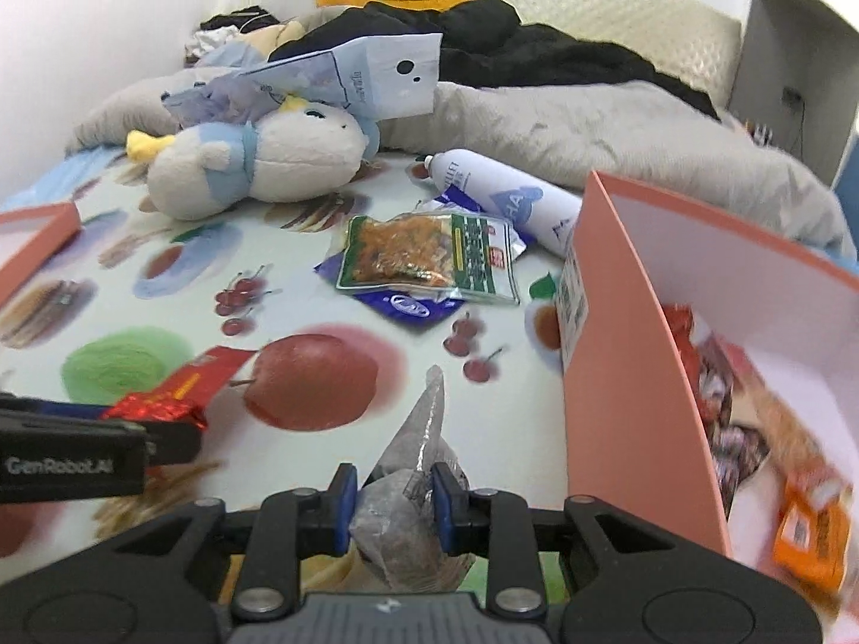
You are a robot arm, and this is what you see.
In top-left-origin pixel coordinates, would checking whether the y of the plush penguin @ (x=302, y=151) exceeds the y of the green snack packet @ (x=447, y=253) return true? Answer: No
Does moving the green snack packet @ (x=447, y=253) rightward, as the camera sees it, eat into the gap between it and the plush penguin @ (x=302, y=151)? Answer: No
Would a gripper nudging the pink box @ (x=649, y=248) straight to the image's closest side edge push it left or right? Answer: Right
